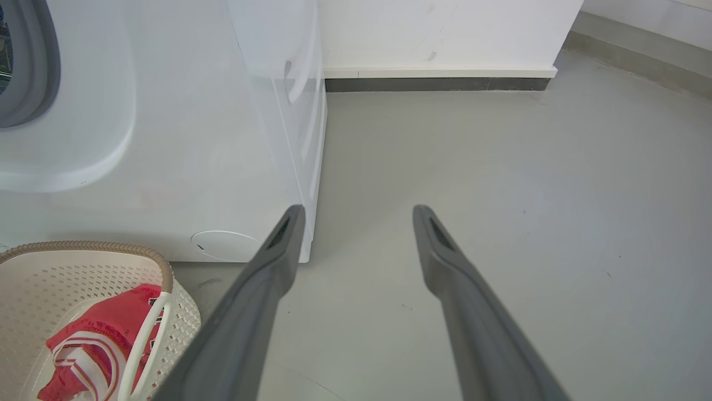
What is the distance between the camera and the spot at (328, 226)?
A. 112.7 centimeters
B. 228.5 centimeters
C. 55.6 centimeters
C.
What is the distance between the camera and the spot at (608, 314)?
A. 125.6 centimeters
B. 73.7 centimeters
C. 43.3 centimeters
C.
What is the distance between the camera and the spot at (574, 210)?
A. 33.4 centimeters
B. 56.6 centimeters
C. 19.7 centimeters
B.
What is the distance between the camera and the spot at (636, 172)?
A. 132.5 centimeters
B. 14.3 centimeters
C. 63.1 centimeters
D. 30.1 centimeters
C.
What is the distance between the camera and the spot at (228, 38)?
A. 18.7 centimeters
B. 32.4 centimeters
A.
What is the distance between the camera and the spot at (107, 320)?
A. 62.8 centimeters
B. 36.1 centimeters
B.
